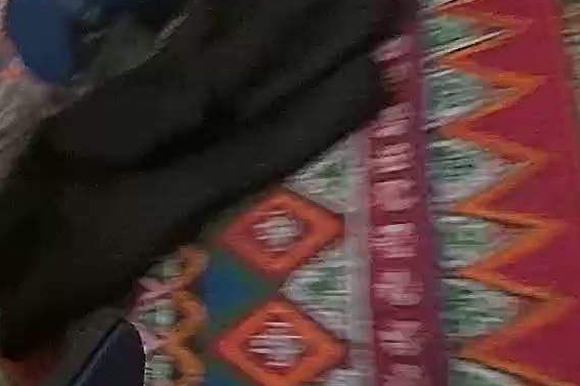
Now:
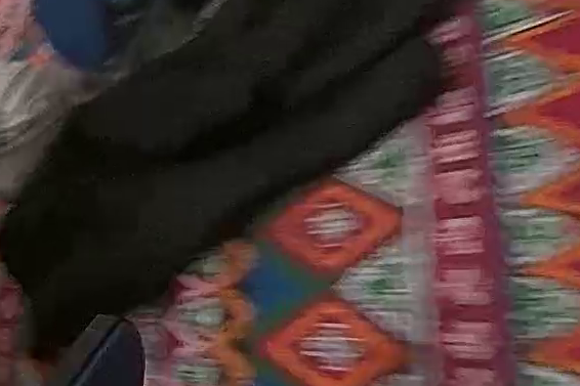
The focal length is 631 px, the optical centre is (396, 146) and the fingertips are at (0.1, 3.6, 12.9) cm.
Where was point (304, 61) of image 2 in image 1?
[257, 78]
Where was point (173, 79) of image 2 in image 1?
[135, 95]
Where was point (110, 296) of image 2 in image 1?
[75, 298]
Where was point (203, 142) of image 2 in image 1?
[162, 152]
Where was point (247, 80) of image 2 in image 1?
[203, 96]
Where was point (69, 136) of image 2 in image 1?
[37, 149]
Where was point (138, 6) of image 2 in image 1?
[103, 25]
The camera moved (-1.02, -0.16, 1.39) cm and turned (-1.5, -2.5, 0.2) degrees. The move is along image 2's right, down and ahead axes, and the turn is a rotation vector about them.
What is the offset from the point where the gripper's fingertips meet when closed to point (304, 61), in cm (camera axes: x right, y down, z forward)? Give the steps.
In image 1: (257, 78)
Lens distortion: too large to triangulate
Depth ≈ 22.5 cm
Right of the camera = (x - centre x) × depth / focal length = (304 - 396) × 22.5 / 631 = -3.3 cm
Down from the camera = (y - centre y) × depth / focal length = (61 - 146) × 22.5 / 631 = -3.0 cm
Offset = (right, down, depth) - fingertips = (-3.3, -3.0, 22.5) - (0.1, 3.6, 12.9) = (-3.4, -6.6, 9.6) cm
If I closed now, would that point be between the fingertips? no
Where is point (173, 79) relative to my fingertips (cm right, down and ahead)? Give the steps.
In image 1: (135, 95)
Lens distortion: too large to triangulate
Depth ≈ 23.0 cm
Right of the camera ≈ -8.5 cm
Down from the camera ≈ -2.6 cm
Offset = (right, down, depth) - fingertips = (-8.5, -2.6, 23.0) - (0.1, 3.6, 12.9) = (-8.6, -6.2, 10.1) cm
If I closed now, would that point be between the fingertips? no
